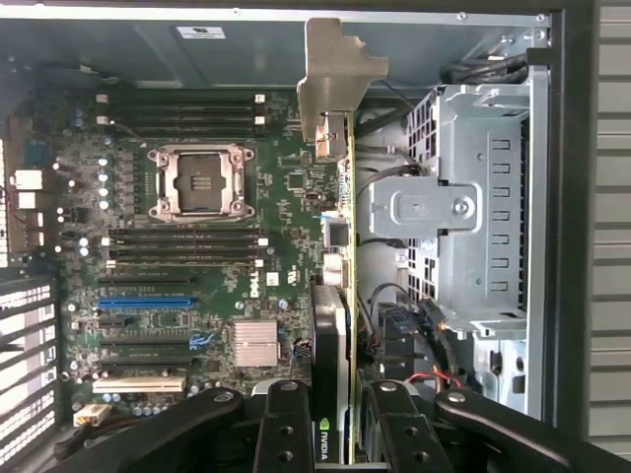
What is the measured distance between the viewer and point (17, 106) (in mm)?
326

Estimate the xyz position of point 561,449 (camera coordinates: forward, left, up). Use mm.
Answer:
(78, -50, -43)

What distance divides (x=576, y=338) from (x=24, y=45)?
17.19 inches

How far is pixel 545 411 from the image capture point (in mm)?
249

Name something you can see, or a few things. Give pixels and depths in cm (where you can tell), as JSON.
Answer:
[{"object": "gpu", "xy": [334, 326]}, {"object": "drive cage", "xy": [463, 218], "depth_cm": 31.0}, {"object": "motherboard", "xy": [287, 188], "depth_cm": 38.3}]

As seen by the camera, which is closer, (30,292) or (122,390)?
(30,292)

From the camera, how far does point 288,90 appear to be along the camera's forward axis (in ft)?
1.244

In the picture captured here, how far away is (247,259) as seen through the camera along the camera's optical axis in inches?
14.98

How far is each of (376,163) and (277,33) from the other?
17.1 cm

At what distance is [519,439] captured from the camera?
0.083 metres

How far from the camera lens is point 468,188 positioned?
12.17 inches

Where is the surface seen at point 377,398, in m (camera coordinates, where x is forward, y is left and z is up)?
(0.102, -0.016, -0.042)

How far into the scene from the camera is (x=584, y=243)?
242 mm

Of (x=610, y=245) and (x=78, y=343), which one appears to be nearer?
(x=610, y=245)

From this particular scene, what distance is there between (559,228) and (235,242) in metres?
0.269

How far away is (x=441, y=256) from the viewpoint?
313mm

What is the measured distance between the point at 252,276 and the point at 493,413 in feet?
1.017

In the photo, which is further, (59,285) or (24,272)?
(59,285)
